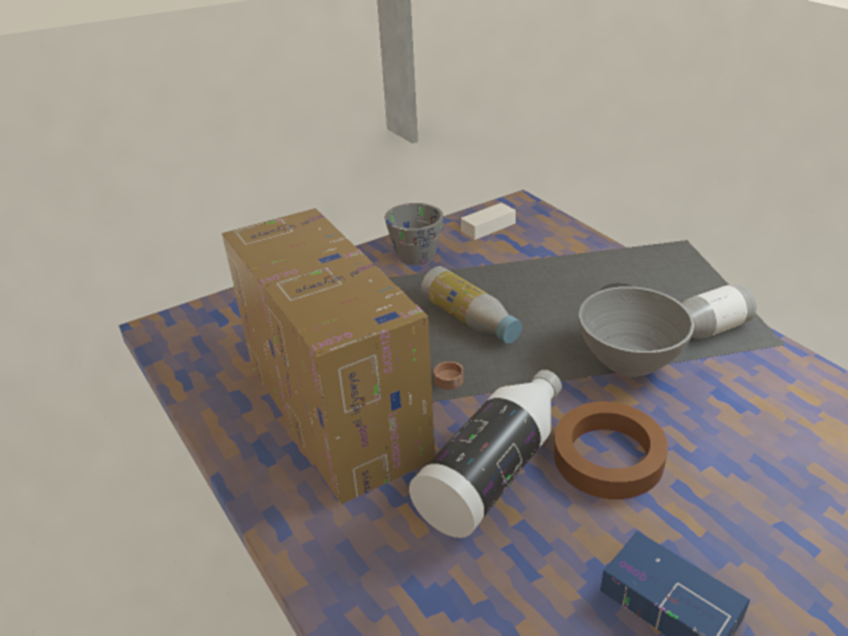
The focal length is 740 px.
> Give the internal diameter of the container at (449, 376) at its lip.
3 centimeters.
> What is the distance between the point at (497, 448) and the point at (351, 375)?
15 centimeters.
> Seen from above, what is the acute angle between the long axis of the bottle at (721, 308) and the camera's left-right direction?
25°.
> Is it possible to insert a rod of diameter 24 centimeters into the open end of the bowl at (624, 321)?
No.
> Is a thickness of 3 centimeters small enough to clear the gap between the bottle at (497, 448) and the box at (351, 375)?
No.
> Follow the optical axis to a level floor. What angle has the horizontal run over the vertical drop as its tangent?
55°.
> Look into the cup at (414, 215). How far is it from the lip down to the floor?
6 centimeters.
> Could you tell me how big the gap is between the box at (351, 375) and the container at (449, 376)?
6 centimeters.
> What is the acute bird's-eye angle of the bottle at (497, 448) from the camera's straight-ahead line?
38°.
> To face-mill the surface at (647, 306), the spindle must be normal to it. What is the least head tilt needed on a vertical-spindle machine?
68°.
